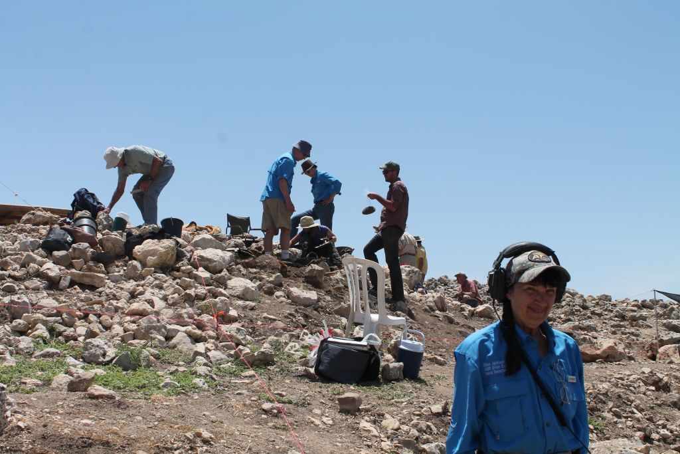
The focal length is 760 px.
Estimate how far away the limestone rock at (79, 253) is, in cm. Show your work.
Edges: (68, 250), (93, 250)
True size ≈ 32.0 cm
Size in pixels = 93 - 68 = 25 px
Depth = focal length · true size / size in pixels = 760 · 32.0 / 25 = 972.8 cm
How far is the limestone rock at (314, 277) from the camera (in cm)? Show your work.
Edges: (315, 264), (315, 287)
True size ≈ 34.0 cm
Size in pixels = 287 - 264 = 23 px
Depth = focal length · true size / size in pixels = 760 · 34.0 / 23 = 1123.5 cm
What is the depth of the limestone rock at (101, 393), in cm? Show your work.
Edges: (85, 391), (118, 396)
True size ≈ 23.4 cm
Size in pixels = √((118 - 85)² + (396 - 391)²) = 33 px
Depth = focal length · true size / size in pixels = 760 · 23.4 / 33 = 538.9 cm
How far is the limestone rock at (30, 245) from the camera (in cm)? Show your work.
Edges: (19, 245), (40, 244)
True size ≈ 28.8 cm
Size in pixels = √((40 - 19)² + (245 - 244)²) = 21 px
Depth = focal length · true size / size in pixels = 760 · 28.8 / 21 = 1042.3 cm
